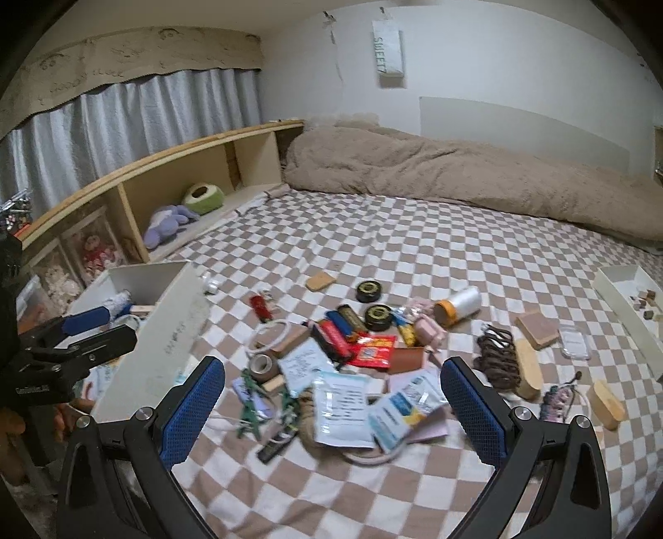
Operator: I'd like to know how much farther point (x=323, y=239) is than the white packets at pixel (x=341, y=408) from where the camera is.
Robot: Around 410 mm
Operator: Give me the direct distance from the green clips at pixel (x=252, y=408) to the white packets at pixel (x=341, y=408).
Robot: Around 113 mm
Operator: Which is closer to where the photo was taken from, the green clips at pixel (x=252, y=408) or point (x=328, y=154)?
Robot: The green clips at pixel (x=252, y=408)
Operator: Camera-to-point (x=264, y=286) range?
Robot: Around 528 mm
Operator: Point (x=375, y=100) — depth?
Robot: Around 971 mm
